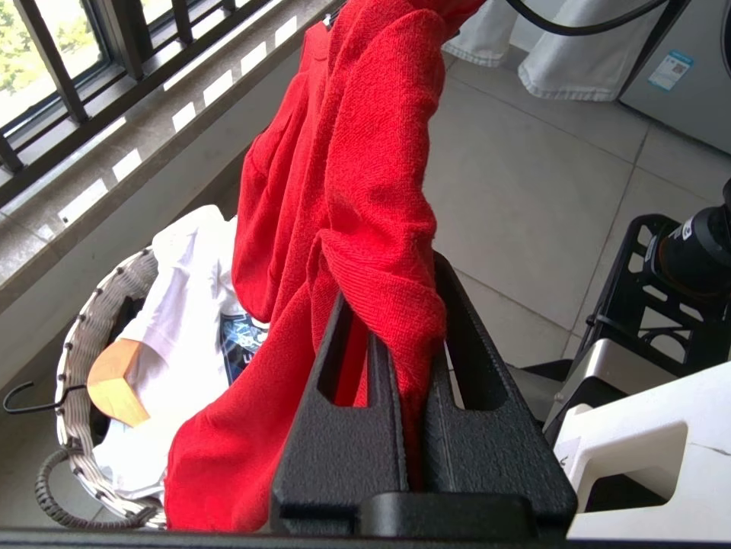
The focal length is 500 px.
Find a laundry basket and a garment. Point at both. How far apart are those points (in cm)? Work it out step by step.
Laundry basket: pixel (127, 283), depth ≈ 69.6 cm
Garment: pixel (178, 374), depth ≈ 64.0 cm
Difference in the image plane ≈ 15.0 cm
Depth difference = 69.6 - 64.0 = 5.6 cm
Straight-line distance = sqrt(difference in the image plane^2 + depth difference^2) = sqrt(15.0^2 + 5.6^2) = 16.0 cm
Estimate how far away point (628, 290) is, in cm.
59.9
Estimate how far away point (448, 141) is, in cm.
135.1
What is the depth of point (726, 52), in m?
1.256
